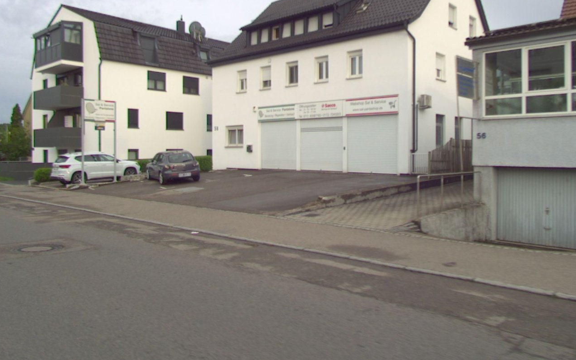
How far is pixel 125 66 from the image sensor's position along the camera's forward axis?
103 ft

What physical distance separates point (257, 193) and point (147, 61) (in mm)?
21255

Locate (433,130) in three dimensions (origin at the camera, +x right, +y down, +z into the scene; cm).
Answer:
(716, -237, 2173)

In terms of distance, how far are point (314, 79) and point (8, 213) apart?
49.3ft

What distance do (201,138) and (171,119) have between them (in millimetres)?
2885

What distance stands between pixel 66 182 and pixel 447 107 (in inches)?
761

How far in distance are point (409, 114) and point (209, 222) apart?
12.1m

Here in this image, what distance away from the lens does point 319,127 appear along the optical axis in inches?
926

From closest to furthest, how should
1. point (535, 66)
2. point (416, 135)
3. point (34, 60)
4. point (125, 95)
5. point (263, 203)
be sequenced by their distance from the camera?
point (263, 203) → point (535, 66) → point (416, 135) → point (125, 95) → point (34, 60)

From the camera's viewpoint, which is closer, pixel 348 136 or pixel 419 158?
pixel 419 158

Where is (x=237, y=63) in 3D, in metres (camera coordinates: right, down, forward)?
(-3.08, -6.95, 27.41)

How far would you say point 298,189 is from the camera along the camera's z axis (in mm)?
16699

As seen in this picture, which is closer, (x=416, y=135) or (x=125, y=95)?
(x=416, y=135)

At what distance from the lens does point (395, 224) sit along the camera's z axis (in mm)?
9866

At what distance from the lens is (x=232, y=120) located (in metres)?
28.0

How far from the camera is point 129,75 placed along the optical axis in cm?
3162

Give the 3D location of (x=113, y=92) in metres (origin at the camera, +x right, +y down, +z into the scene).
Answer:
(-11.87, -5.86, 30.86)

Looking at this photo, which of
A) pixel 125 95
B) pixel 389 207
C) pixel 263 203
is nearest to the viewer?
pixel 389 207

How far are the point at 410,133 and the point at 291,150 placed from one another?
726 centimetres

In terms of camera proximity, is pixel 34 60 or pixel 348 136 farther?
pixel 34 60

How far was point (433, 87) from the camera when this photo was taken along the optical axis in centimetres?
2163

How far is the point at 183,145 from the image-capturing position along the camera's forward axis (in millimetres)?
35131

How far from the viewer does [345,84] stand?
22024 millimetres
